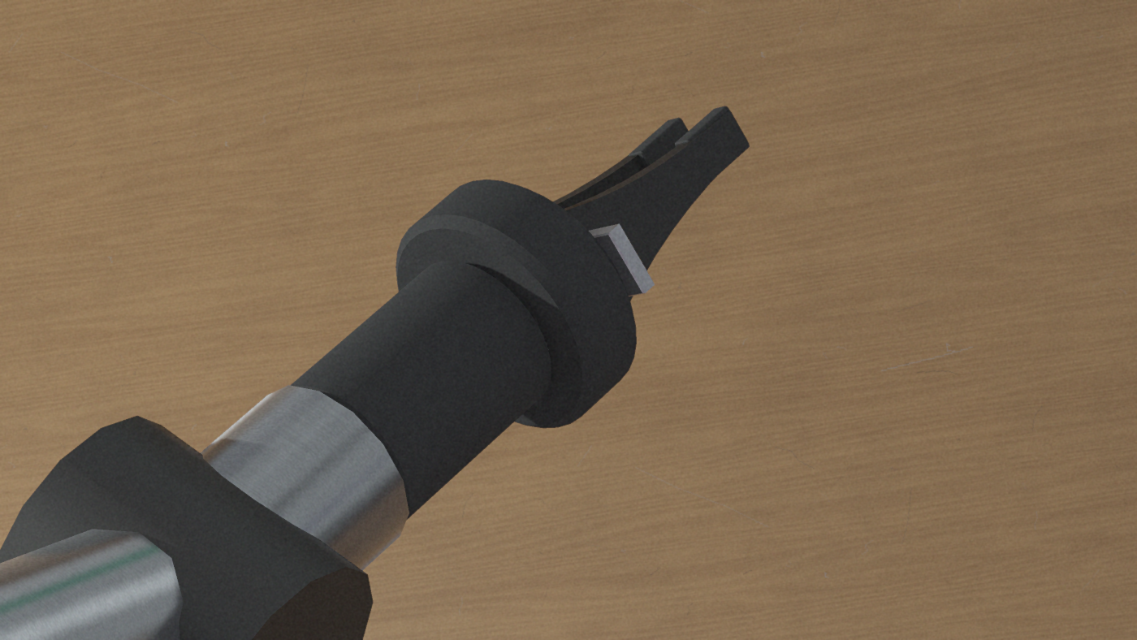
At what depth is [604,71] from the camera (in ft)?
7.502

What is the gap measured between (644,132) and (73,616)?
3.924 ft

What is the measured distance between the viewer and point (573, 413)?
49.41 inches

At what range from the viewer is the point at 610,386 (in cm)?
125.7

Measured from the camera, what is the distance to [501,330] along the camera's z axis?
1.225 meters

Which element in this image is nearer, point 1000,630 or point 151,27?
point 1000,630

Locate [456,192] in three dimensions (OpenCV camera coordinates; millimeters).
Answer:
(-35, -40, 1256)

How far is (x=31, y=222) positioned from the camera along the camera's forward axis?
231.9cm

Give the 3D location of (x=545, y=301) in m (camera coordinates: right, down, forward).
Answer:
(-0.007, -0.006, 1.229)

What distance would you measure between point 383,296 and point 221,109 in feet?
0.530

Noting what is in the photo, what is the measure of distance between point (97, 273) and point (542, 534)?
0.317 meters

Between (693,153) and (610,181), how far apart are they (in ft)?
0.102

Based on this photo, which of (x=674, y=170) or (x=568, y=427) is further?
(x=568, y=427)

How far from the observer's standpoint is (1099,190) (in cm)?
220.1

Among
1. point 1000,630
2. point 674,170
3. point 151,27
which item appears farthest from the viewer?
point 151,27

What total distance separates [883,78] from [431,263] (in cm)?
102.7

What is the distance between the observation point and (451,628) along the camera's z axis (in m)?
2.174

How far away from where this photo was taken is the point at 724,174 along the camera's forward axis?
2.248 meters

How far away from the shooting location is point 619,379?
126.2 centimetres

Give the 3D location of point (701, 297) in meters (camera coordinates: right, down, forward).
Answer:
(0.074, -0.012, 2.221)

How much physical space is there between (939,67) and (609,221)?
1007 millimetres

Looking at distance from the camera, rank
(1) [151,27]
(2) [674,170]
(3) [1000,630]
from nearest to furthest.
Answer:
1. (2) [674,170]
2. (3) [1000,630]
3. (1) [151,27]

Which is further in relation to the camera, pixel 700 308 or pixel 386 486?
pixel 700 308
